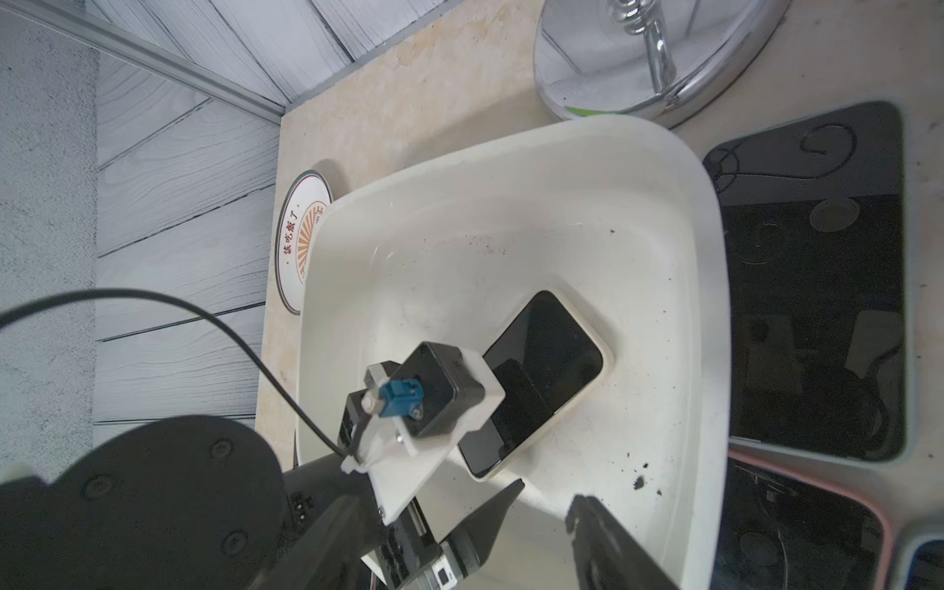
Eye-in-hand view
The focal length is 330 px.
The fingertips would come level with the phone at <548, 355> after a forward move of 0.124 metres.
Relative to the end effector, the phone at <548, 355> falls on the right.
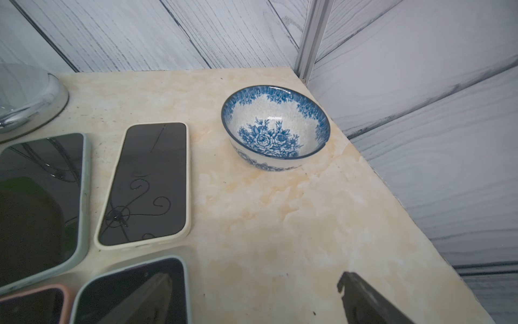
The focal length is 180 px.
The fingertips would come level with the blue-and-white bowl at <276, 124> after a forward move of 0.174 metres.
Relative to the end effector, the blue-and-white bowl at <276, 124> falls on the right.
